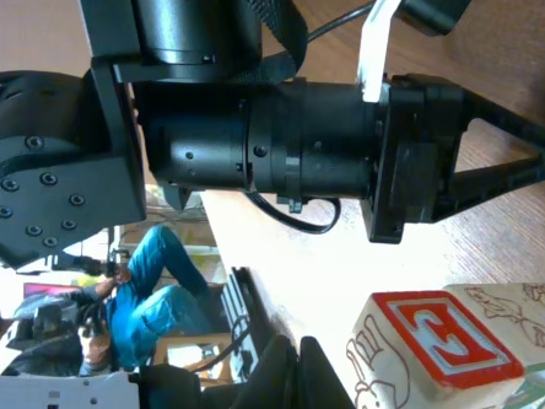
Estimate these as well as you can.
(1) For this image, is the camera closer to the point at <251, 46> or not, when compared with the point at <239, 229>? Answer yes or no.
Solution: yes
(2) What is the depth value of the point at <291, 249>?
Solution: 448 millimetres
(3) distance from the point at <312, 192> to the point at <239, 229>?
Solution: 411 millimetres
